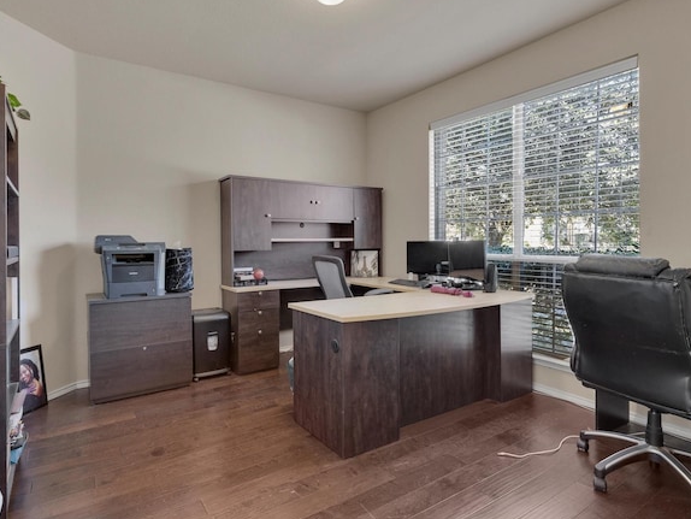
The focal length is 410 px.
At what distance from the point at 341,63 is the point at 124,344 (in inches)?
120

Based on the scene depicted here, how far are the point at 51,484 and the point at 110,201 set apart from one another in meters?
2.32

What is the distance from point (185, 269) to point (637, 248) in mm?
3488

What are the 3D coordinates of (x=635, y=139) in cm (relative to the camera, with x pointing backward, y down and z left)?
(-282, -83, -199)

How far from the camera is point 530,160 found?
3.47 metres

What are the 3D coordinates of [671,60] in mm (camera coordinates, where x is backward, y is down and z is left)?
(-2604, -1264, -2069)

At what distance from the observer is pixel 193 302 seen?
4042 mm

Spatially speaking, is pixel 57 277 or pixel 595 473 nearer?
pixel 595 473

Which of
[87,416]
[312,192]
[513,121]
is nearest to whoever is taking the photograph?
[87,416]

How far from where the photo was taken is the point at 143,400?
3206mm

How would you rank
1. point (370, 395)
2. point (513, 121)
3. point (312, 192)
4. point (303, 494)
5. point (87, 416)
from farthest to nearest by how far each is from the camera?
point (312, 192)
point (513, 121)
point (87, 416)
point (370, 395)
point (303, 494)

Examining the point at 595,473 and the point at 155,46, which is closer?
the point at 595,473

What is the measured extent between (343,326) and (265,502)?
0.93 metres

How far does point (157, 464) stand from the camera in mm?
2269

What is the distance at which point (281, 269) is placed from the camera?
14.8 ft

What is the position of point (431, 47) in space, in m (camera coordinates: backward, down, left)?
(-3.39, -1.77, -0.72)

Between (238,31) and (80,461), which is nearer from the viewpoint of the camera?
(80,461)

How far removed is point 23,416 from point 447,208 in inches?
157

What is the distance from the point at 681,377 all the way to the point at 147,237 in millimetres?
3933

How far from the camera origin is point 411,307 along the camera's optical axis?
99.9 inches

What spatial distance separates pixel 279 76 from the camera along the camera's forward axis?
13.0 ft

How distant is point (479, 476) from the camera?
2.16 m

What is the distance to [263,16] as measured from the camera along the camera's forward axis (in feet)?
9.41
